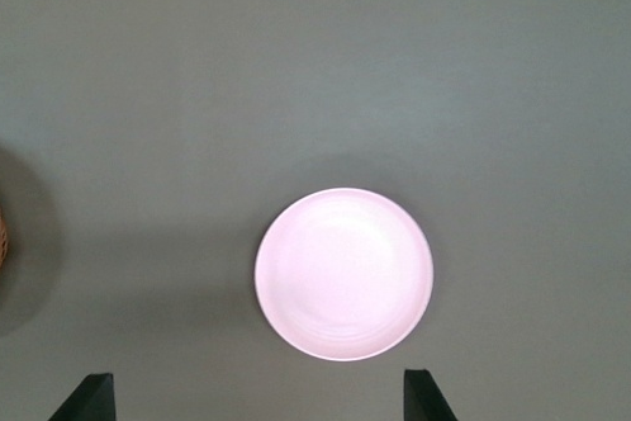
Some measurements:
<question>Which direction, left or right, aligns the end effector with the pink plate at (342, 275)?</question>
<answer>right</answer>
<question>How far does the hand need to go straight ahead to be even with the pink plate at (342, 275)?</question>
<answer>15 in</answer>
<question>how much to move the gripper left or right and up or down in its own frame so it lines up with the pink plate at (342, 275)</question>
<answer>right 3 in, then down 3 in</answer>
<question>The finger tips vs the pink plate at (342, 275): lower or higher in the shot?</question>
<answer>lower</answer>
